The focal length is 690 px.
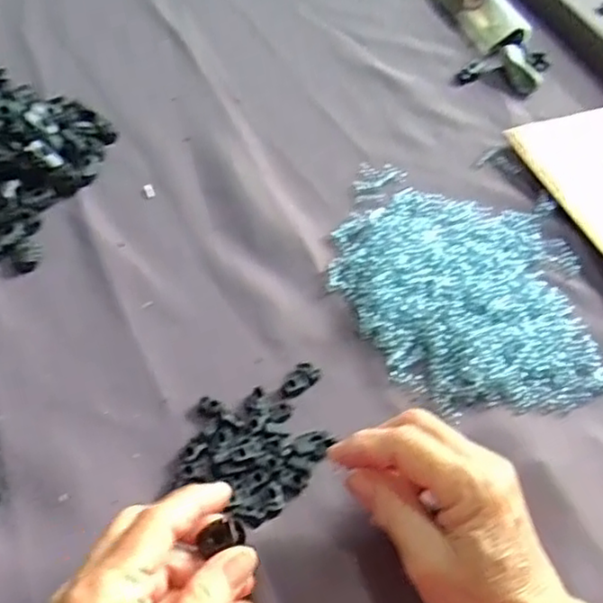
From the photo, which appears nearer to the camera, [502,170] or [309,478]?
[309,478]

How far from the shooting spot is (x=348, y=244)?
1.530ft

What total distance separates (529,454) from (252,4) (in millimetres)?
484

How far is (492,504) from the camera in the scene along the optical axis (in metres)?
0.28

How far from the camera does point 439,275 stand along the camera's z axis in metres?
0.44

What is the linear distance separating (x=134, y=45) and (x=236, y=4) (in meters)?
0.11

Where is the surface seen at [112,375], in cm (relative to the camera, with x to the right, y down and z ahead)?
(-10.9, 4.3, 39.9)

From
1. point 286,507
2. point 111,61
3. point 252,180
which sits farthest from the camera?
point 111,61

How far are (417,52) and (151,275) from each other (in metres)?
0.34

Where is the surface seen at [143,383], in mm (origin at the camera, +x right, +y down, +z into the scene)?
(-91, 48, 398)

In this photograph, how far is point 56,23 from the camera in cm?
60.5

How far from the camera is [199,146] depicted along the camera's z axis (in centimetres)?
52.6

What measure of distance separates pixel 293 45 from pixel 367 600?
1.558ft

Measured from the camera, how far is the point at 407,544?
30.1 centimetres

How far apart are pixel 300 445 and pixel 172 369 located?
0.300ft

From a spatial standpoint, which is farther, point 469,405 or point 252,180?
point 252,180

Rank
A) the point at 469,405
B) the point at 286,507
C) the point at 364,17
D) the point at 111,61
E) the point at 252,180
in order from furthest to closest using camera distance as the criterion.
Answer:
the point at 364,17 → the point at 111,61 → the point at 252,180 → the point at 469,405 → the point at 286,507

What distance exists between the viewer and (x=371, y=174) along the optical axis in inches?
20.46

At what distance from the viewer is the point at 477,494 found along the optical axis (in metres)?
0.28

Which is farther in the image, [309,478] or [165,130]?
[165,130]

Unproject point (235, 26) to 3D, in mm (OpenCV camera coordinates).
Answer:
(-59, -247, 627)

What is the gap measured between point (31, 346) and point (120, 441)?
85 millimetres

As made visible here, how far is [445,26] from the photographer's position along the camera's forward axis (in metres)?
0.66
